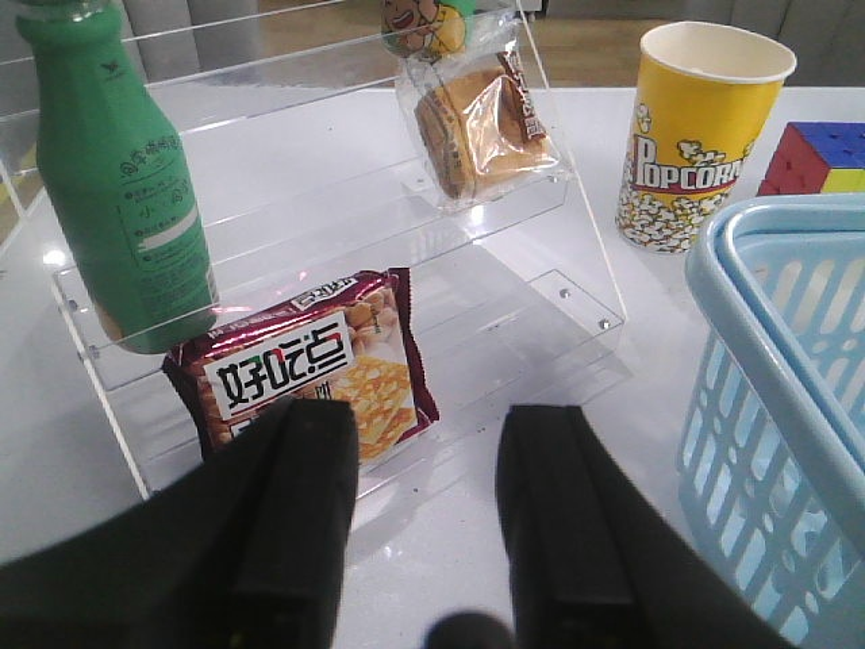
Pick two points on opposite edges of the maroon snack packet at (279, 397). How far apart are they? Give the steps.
Real span: about 13.5 cm
Edges: (198, 427), (417, 348)
Span in the image = sqrt((417 - 198)^2 + (427 - 348)^2) = 233 px
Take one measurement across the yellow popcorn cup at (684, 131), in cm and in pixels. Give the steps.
Real span: about 10.1 cm
Edges: (633, 105), (743, 162)
Span in the image = sqrt((743 - 633)^2 + (162 - 105)^2) = 124 px
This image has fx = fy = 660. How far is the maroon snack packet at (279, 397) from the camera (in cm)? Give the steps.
Depth = focal length * real span / span in the image = 660 * 13.5 / 233 = 38.2 cm
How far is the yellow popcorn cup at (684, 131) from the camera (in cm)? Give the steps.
Depth = focal length * real span / span in the image = 660 * 10.1 / 124 = 53.8 cm
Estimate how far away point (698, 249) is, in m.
0.325
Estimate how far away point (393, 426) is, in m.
0.427
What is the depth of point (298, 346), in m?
0.364
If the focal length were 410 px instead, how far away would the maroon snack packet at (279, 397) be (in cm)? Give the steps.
Depth = focal length * real span / span in the image = 410 * 13.5 / 233 = 23.8 cm
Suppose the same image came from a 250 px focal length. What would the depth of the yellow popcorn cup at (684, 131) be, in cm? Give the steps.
Depth = focal length * real span / span in the image = 250 * 10.1 / 124 = 20.4 cm
